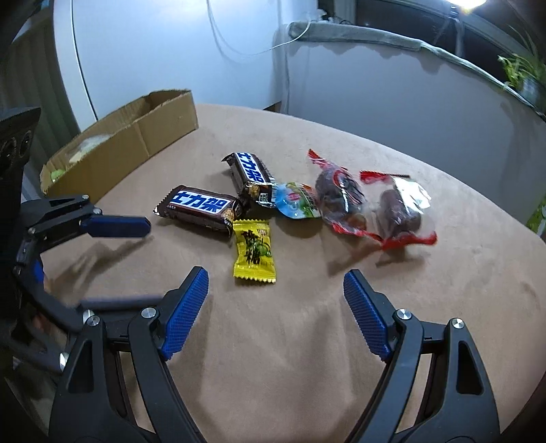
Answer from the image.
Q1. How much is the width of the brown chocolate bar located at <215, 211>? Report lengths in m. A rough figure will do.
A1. 0.03m

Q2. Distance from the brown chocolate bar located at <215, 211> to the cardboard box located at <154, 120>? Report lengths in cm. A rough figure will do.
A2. 18cm

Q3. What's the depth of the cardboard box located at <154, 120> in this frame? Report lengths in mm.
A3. 221mm

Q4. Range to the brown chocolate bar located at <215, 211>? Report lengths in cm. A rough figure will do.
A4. 15cm

